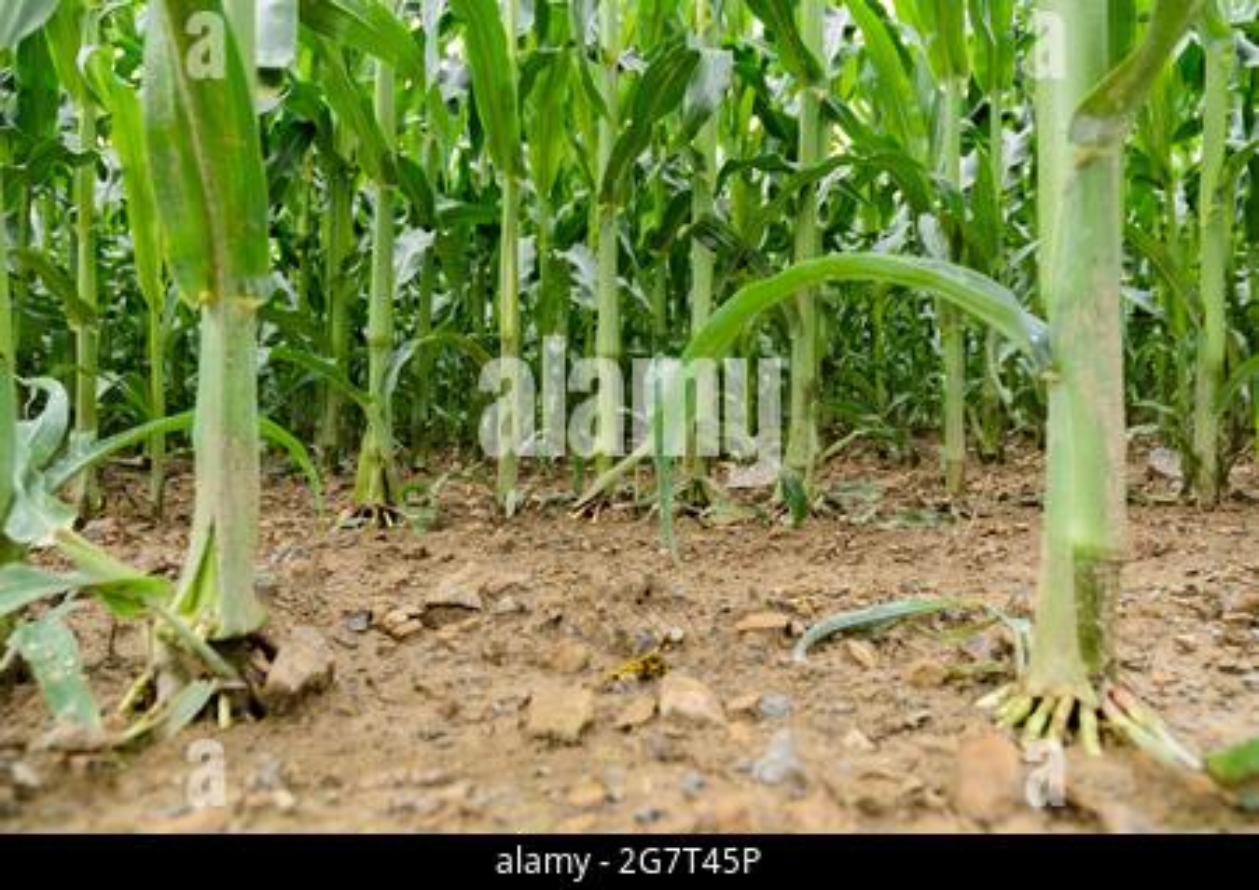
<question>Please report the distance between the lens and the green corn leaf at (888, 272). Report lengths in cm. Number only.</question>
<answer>53.5</answer>
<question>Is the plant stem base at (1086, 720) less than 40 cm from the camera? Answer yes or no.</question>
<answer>no</answer>
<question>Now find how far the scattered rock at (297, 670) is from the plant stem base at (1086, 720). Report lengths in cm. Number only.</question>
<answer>27.6</answer>
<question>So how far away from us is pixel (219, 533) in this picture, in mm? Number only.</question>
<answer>542</answer>
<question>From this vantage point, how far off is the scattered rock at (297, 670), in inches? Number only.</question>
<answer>21.7</answer>
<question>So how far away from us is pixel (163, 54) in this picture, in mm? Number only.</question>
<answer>526</answer>
